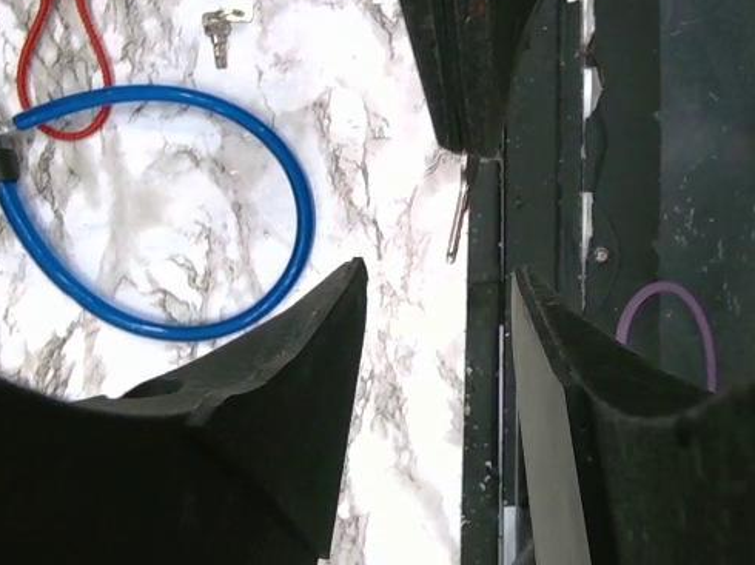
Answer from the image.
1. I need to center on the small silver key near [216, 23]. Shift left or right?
left
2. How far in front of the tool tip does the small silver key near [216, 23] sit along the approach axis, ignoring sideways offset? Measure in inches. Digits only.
11.8
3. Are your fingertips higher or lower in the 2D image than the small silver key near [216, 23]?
lower
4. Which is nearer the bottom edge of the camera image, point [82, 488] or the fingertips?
point [82, 488]
